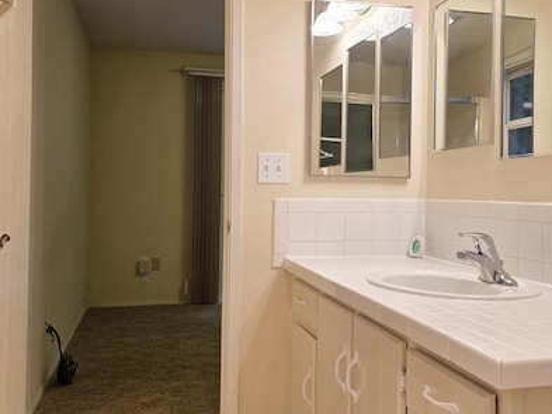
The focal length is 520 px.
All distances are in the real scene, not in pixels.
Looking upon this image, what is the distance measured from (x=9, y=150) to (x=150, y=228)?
370 centimetres

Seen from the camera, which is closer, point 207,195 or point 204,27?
point 204,27

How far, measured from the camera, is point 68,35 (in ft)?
11.8

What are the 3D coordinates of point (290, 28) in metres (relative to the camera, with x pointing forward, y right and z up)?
(1.96, 0.05, 0.68)

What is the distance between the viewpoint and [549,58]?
4.62ft

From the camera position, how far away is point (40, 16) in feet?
8.60

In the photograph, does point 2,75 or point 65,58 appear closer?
point 2,75

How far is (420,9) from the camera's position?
2.05 meters

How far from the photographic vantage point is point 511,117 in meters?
1.57

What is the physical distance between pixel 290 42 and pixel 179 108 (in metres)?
3.45

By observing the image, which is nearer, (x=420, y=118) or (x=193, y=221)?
(x=420, y=118)

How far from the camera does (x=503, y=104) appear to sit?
161 centimetres

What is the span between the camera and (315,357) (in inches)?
64.8

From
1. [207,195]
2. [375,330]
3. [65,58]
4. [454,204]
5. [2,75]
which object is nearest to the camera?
[375,330]

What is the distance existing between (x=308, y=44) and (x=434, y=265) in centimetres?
94

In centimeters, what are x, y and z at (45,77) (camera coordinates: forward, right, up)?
(286, -125, 70)

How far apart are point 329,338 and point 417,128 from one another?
98 cm

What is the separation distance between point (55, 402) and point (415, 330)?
93.3 inches

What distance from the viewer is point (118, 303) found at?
5.09 m

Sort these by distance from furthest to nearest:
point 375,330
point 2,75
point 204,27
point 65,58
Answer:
point 204,27
point 65,58
point 2,75
point 375,330

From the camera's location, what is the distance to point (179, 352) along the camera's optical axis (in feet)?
11.7

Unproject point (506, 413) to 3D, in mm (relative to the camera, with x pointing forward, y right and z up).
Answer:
(747, 330, -294)

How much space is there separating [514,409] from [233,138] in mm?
1391
